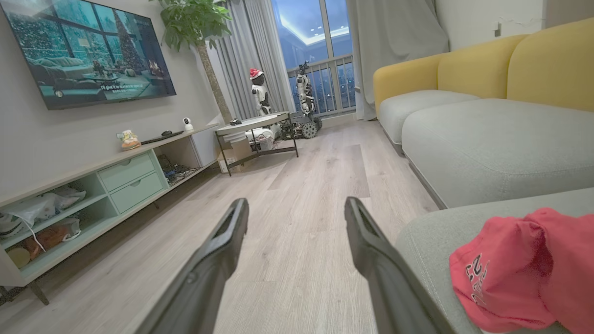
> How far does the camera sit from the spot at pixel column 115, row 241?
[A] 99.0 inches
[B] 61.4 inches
[B] 61.4 inches
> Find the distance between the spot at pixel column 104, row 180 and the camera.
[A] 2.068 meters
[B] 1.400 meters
[B] 1.400 meters
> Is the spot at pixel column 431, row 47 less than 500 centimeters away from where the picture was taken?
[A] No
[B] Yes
[B] Yes
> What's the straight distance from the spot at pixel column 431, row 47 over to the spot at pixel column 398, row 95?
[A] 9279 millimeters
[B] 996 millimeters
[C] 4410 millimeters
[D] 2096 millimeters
[B] 996 millimeters
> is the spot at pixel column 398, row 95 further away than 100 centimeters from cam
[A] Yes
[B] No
[A] Yes
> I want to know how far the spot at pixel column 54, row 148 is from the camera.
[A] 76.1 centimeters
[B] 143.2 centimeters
[B] 143.2 centimeters
